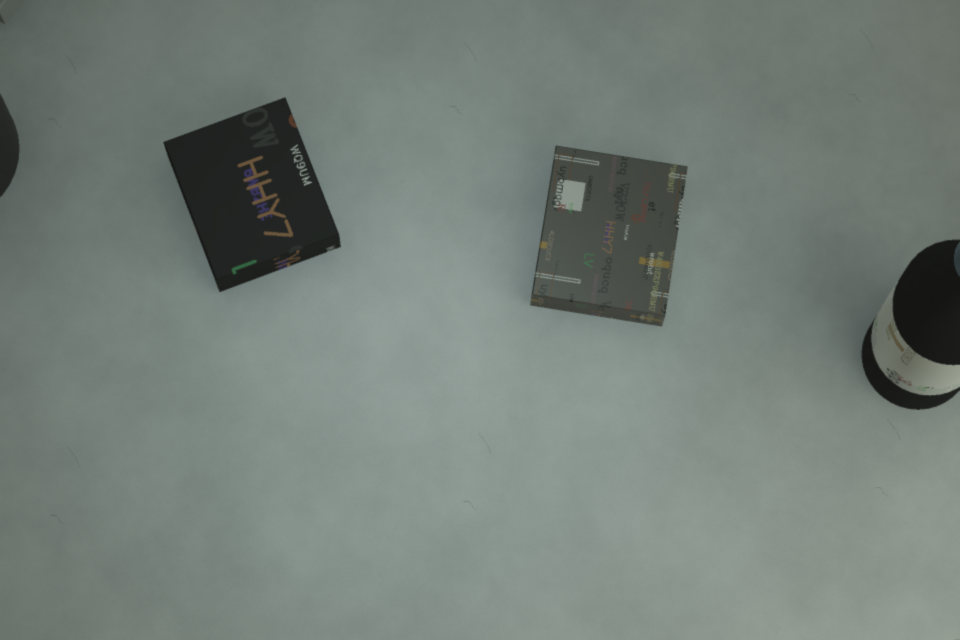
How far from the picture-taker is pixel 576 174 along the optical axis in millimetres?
1642

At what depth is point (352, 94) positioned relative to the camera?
5.502 feet

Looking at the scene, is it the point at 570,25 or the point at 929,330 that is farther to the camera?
the point at 570,25

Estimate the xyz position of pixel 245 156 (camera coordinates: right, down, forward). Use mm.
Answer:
(-127, -89, 1639)

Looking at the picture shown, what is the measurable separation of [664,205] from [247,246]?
0.745 ft

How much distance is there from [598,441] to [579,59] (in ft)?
0.712

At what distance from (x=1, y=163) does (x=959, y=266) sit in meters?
0.527

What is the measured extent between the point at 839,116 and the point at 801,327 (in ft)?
0.403

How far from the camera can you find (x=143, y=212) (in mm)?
1660

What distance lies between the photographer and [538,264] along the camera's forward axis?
1.630 meters

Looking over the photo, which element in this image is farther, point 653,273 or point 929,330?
point 653,273

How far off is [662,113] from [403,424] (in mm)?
227

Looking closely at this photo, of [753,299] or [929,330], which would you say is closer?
[929,330]

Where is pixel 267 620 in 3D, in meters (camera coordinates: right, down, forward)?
(-0.113, 0.160, 1.610)

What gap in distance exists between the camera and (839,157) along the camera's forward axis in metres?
1.673

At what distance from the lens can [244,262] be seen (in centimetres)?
162.5

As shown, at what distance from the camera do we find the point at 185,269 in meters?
1.653

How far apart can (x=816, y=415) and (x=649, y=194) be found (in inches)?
5.93

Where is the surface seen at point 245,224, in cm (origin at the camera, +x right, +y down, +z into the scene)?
(-12.7, -5.2, 163.0)

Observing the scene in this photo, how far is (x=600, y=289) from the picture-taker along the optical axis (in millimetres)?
1627

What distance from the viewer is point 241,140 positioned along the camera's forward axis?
164.1 cm
